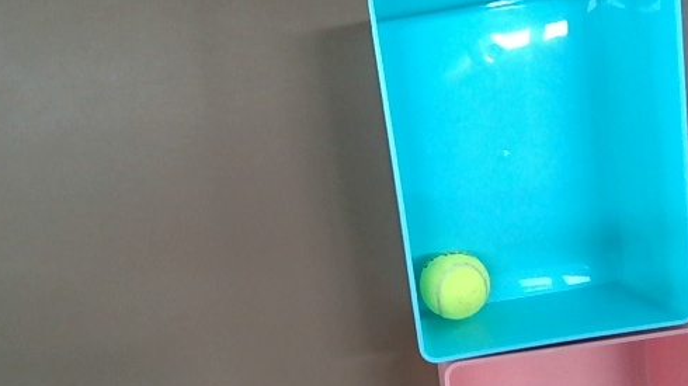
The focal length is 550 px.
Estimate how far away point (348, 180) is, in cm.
54.1
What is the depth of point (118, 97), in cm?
53.0
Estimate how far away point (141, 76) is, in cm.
52.7
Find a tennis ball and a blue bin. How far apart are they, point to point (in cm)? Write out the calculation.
Tennis ball: pixel (455, 287), depth: about 50.0 cm
Blue bin: pixel (638, 139), depth: about 49.7 cm
Gap across the image: about 21.6 cm
Depth gap = 50.0 - 49.7 = 0.3 cm
Total distance = sqrt(gap across the image^2 + depth gap^2) = sqrt(21.6^2 + 0.3^2) = 21.6 cm
